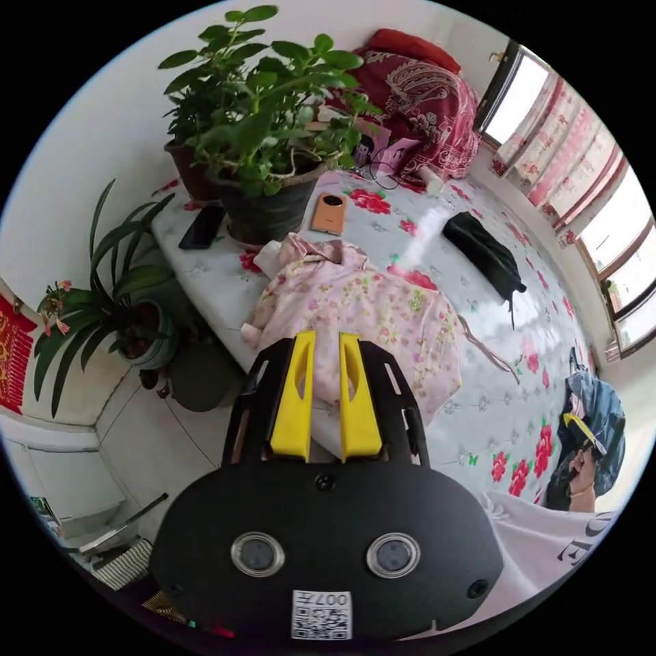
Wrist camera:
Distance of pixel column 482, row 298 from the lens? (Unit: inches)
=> Roughly 19.6 inches
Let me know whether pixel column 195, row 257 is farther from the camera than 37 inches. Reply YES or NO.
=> NO
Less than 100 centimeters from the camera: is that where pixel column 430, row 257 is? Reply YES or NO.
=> YES
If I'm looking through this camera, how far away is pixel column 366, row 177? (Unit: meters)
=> Roughly 0.622 meters
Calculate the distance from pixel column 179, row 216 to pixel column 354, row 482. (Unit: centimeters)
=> Roughly 73.9 centimeters
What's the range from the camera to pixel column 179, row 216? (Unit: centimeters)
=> Roughly 42.5 centimeters
